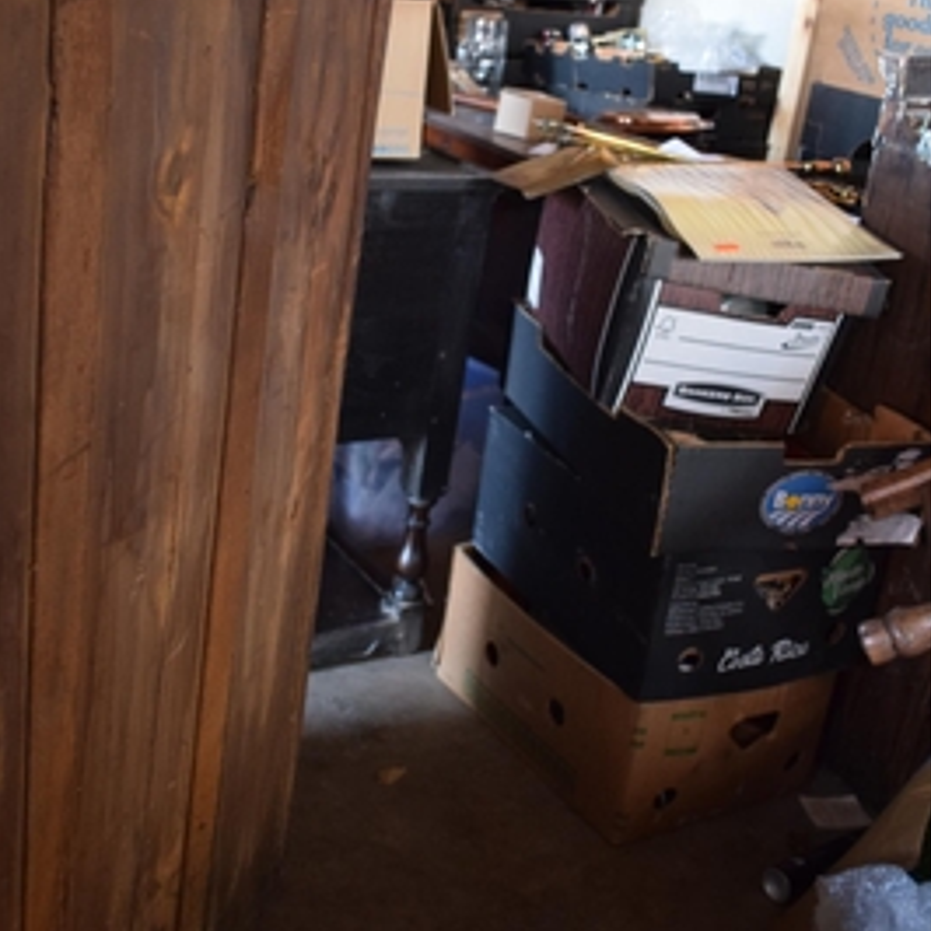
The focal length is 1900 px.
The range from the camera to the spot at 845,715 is 2.8 metres.
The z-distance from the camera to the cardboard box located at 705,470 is 2.4 metres.
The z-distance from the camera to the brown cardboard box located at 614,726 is 2.6 metres.
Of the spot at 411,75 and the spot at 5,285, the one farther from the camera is the spot at 411,75.
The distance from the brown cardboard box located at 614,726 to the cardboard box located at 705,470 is 0.4 metres.
